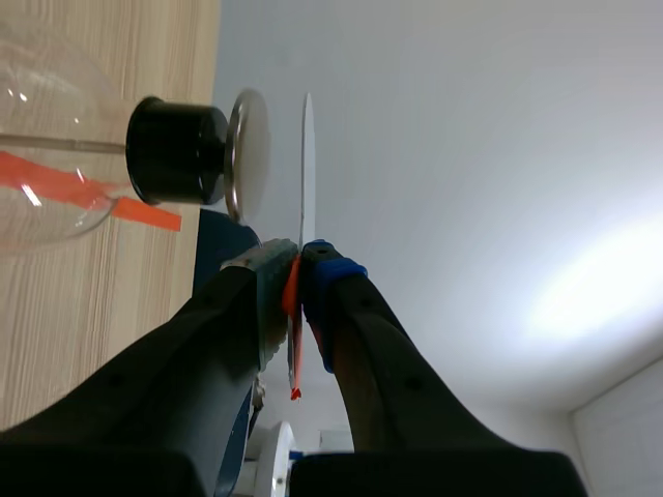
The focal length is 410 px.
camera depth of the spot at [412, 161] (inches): 44.9
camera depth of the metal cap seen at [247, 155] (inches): 5.4
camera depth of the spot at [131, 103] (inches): 13.5
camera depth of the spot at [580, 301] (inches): 62.8
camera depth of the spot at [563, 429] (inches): 93.2
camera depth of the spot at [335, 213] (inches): 51.6
